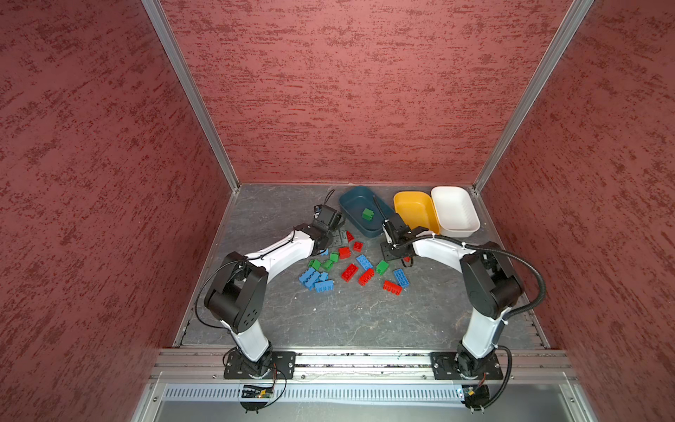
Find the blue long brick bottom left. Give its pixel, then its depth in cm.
(321, 286), 89.0 cm
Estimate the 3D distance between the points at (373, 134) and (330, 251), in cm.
50.7
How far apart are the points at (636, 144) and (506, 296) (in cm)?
48.7
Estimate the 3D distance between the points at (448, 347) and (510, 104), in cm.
88.9
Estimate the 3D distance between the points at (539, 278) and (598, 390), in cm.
54.0
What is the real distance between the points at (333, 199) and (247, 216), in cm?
38.7
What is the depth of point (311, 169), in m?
1.205
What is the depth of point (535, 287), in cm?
90.3
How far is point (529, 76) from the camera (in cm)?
87.6
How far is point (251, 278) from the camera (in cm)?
46.8
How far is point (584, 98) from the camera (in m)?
0.718
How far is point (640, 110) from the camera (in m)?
0.583
